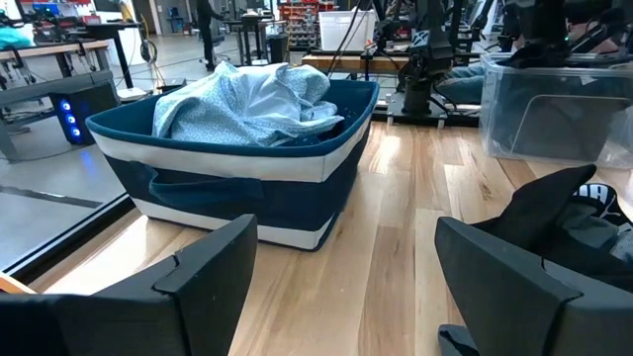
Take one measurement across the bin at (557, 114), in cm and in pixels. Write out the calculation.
Actual size ~ 15.2 cm
Opposite edges: (553, 161), (561, 68)
Apparent size = sqrt((561 - 553)**2 + (161 - 68)**2) = 93 px
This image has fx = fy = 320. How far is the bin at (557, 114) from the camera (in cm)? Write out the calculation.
Distance = focal length * actual size / apparent size = 320 * 15.2 / 93 = 52.3 cm
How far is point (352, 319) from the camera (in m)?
0.269
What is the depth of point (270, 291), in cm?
30.1
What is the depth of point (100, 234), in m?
0.373
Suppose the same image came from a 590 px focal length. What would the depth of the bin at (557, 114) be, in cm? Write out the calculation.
Distance = focal length * actual size / apparent size = 590 * 15.2 / 93 = 96.4 cm
